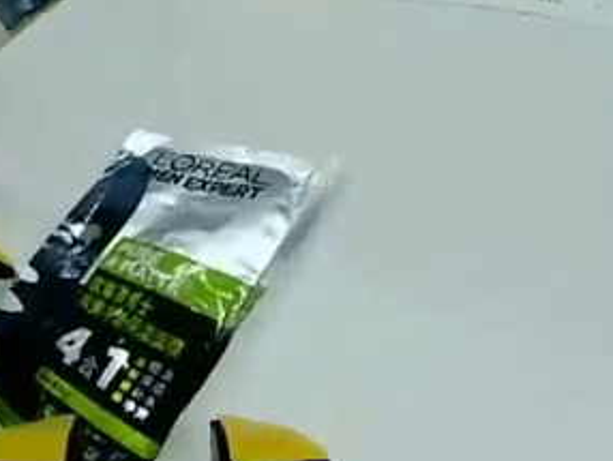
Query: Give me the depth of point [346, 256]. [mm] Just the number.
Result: 164
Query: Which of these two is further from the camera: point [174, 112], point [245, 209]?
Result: point [174, 112]
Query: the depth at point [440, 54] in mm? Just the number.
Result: 230
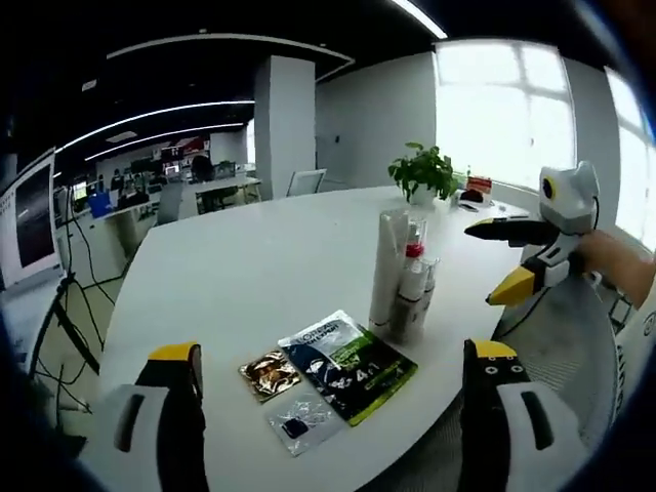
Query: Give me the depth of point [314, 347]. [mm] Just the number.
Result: 274
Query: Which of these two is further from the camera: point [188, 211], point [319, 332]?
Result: point [188, 211]
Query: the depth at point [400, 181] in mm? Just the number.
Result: 1151
